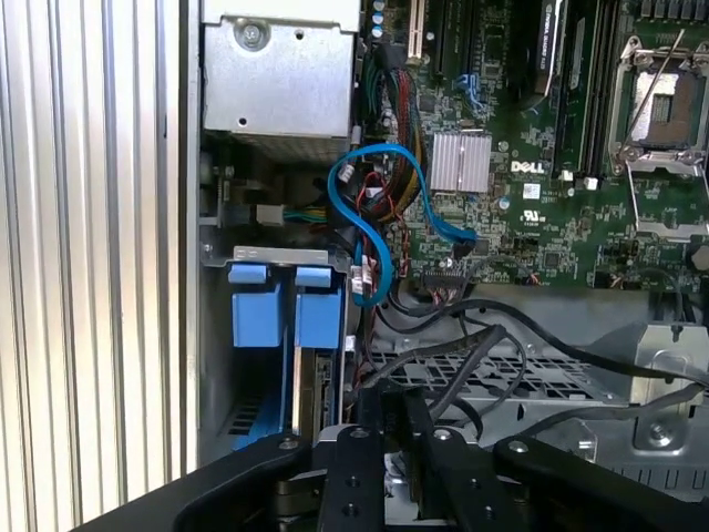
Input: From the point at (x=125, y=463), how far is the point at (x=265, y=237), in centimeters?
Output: about 26.0 cm
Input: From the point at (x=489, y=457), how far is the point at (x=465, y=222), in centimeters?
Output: about 26.5 cm
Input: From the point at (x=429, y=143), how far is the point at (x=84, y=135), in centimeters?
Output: about 26.7 cm
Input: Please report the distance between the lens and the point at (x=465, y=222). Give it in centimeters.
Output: about 34.2 cm
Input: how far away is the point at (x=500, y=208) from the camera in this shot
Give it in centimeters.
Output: about 33.9 cm
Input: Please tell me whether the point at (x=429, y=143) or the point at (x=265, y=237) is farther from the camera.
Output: the point at (x=429, y=143)
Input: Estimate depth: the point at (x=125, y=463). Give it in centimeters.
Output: about 37.5 cm
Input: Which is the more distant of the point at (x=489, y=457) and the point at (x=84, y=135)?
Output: the point at (x=84, y=135)
